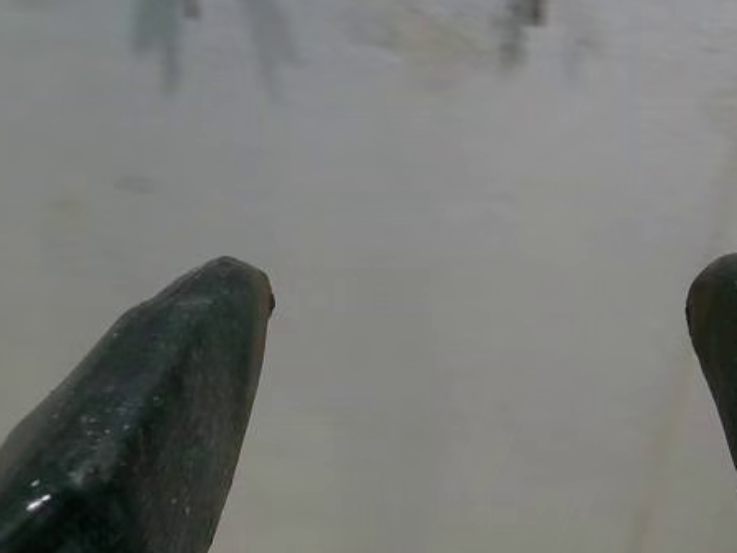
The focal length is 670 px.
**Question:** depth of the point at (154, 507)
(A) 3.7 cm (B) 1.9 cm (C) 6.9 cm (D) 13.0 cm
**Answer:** C

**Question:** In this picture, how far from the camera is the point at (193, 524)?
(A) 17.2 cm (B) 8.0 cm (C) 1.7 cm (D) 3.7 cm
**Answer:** B

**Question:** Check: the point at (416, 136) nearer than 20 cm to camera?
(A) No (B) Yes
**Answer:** A

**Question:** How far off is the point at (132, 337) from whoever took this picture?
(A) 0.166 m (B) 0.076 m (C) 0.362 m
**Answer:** B

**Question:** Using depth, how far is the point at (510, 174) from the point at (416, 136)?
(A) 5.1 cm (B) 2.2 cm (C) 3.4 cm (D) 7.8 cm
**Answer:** D

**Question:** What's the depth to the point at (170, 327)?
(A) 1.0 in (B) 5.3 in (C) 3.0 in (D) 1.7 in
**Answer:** C

